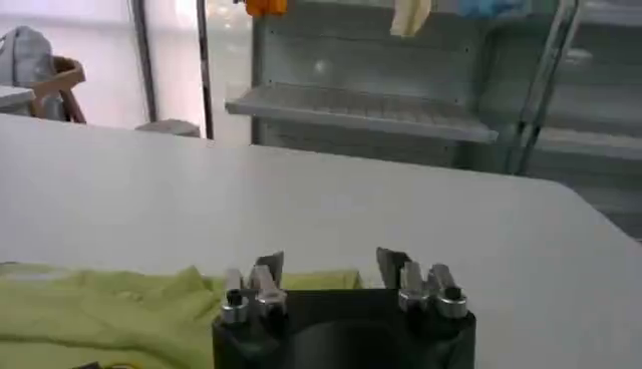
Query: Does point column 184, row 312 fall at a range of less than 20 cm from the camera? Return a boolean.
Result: false
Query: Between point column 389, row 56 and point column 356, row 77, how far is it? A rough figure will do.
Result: about 15 cm
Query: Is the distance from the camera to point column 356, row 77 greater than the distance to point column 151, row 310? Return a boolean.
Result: true
